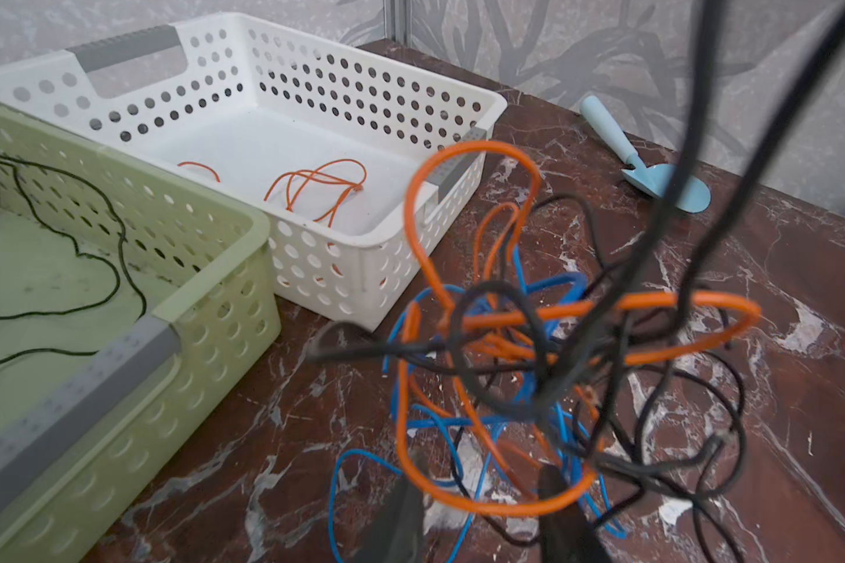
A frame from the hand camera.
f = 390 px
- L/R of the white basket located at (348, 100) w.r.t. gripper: Left.
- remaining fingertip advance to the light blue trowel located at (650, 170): 36.9cm.
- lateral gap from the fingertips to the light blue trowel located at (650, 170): Right by 18.8cm.
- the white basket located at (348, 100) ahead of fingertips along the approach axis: 35.4cm.
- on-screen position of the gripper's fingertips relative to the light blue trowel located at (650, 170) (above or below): Below.
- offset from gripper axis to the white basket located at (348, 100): Left by 13.2cm, then up by 4.9cm.
